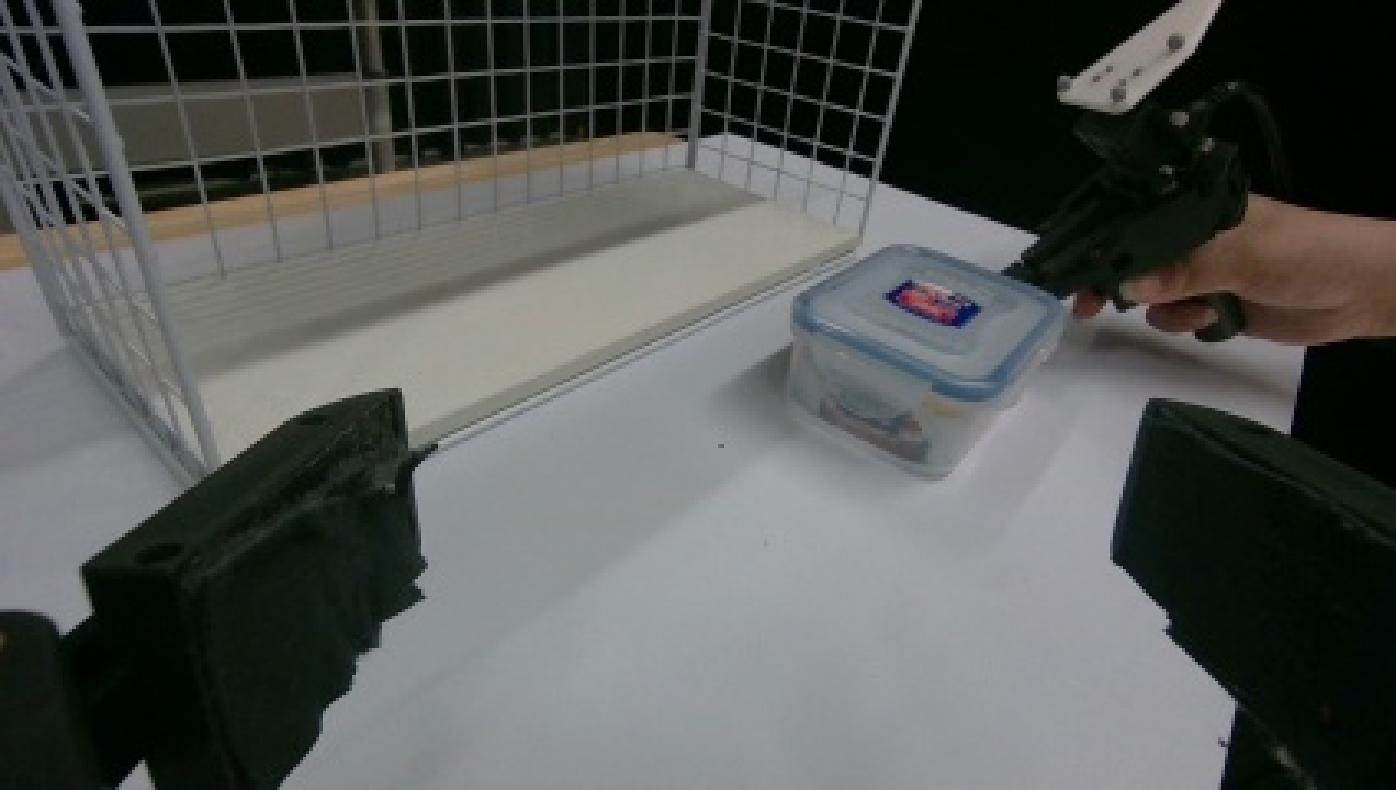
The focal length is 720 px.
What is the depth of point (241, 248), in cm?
36.0
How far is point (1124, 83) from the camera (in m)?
0.311
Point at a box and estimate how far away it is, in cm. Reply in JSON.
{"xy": [926, 337], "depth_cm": 28.9}
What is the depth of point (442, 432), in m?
0.271
